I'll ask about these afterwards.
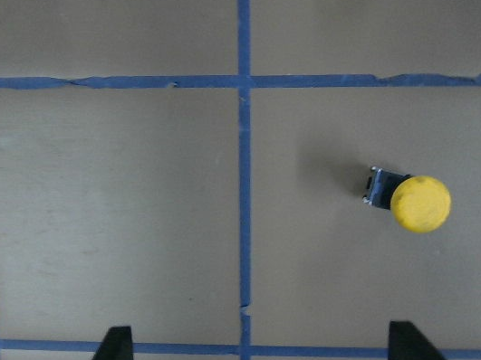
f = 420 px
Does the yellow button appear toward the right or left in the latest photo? right
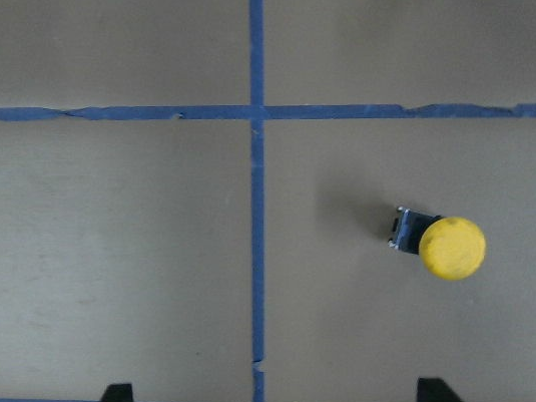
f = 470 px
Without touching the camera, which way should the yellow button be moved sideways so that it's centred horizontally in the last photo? left
